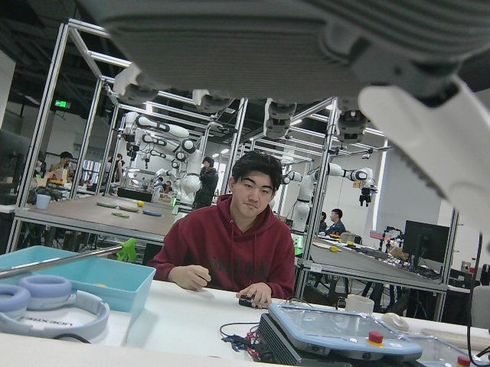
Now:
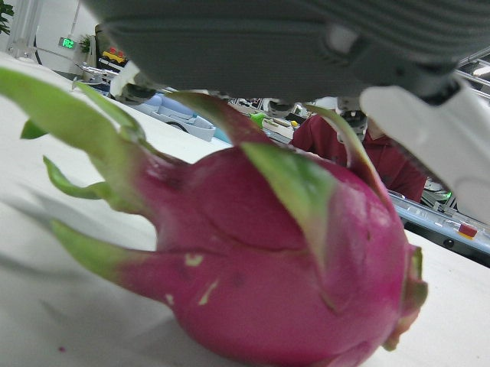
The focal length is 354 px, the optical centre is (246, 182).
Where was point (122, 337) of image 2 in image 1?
out of view
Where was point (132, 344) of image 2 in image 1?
out of view
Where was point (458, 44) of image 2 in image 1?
on the gripper
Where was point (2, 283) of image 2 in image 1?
out of view
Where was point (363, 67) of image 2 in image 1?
on the gripper
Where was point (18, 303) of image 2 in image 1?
out of view
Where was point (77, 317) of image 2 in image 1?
out of view
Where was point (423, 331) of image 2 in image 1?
out of view
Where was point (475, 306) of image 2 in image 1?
out of view
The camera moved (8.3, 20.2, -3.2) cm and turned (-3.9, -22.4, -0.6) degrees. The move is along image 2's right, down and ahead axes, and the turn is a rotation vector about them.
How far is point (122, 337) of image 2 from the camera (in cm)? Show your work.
In image 1: out of view, so can't triangulate
Estimated depth ≈ 15.4 cm
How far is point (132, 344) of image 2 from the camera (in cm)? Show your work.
In image 1: out of view, so can't triangulate
Estimated depth ≈ 15.3 cm
